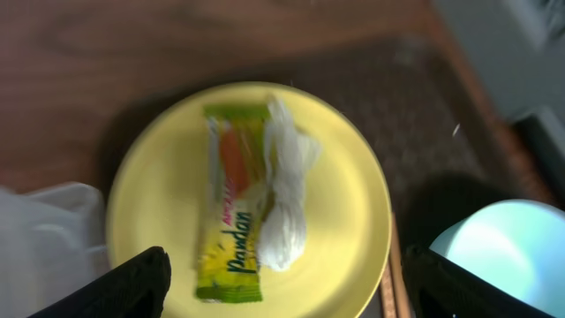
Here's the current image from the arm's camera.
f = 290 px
What's the difference between how far the spot at [484, 113] is and how far the spot at [352, 161] is from the camera (cm)?
=> 3.9 centimetres
Check which of the spot at [363, 22] and the spot at [434, 297] is farther from the camera.
=> the spot at [363, 22]
Give the depth of the spot at [166, 243] relative to the camera. (Unit: cm)
=> 19.6 centimetres
Which has more distance from the camera: the spot at [517, 193] or the spot at [275, 179]?
=> the spot at [517, 193]
What is the Euclidean distance between the spot at [275, 179] and the spot at [166, 243] (cm)?
=> 8.7 centimetres
